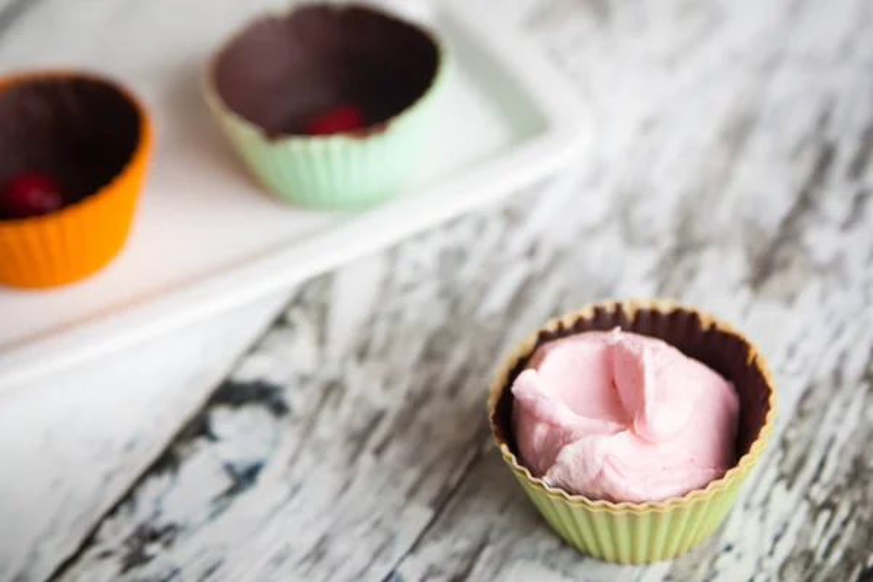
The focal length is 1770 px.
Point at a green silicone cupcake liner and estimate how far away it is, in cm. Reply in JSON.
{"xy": [649, 517], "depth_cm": 39.9}
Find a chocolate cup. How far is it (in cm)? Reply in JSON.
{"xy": [670, 331], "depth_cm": 43.9}
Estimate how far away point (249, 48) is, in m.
0.54
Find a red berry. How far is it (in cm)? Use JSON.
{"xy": [336, 121], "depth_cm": 53.0}
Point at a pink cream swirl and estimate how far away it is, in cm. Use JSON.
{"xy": [623, 419], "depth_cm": 41.1}
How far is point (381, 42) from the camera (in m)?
0.55
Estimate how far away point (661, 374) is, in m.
0.41
